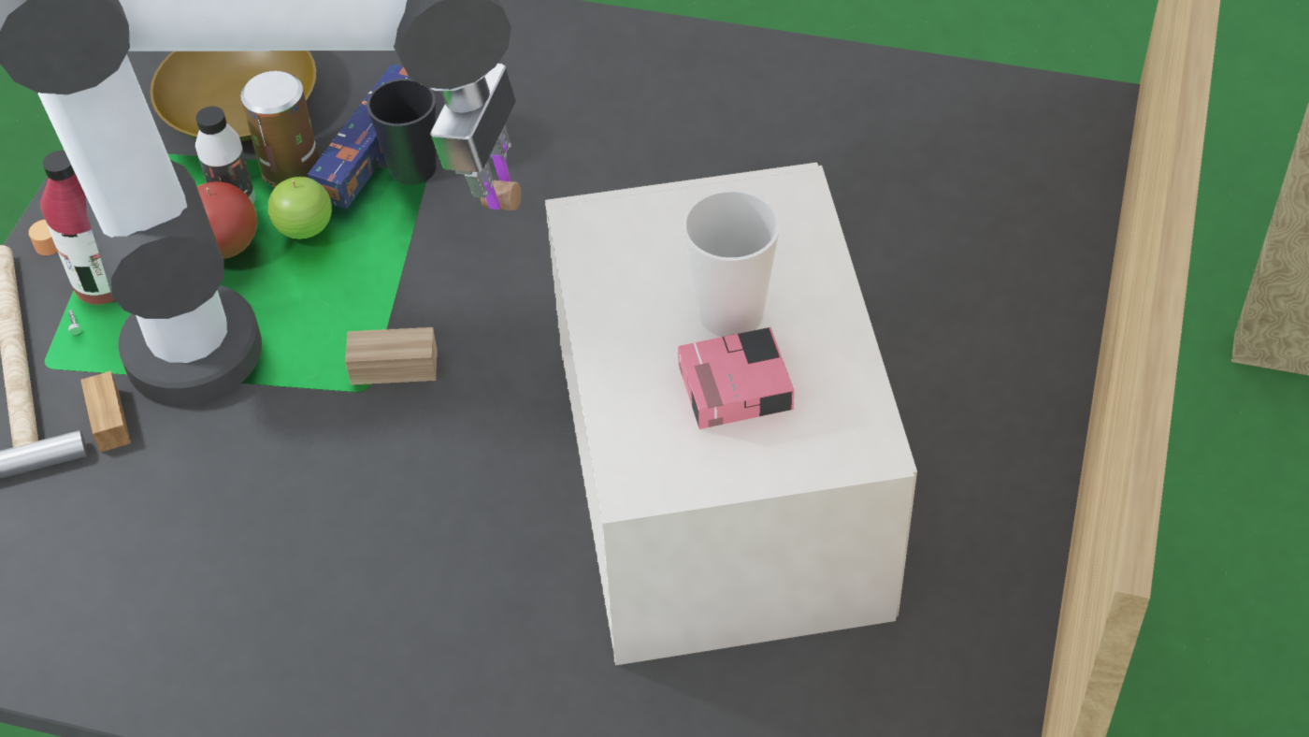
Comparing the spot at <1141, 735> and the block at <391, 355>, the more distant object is the spot at <1141, 735>.
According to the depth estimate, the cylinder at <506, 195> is 2.0 metres from the camera.
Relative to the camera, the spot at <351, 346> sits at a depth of 1.9 metres.
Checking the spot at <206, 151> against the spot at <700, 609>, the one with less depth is the spot at <700, 609>.
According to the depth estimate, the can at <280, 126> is 2.0 metres from the camera.
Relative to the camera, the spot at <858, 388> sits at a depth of 1.6 metres.
